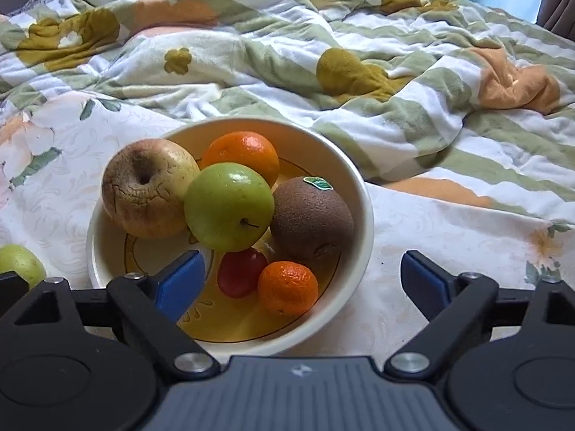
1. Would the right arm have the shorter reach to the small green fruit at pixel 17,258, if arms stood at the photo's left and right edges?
no
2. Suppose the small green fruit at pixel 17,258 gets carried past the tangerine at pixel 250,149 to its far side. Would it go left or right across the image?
right
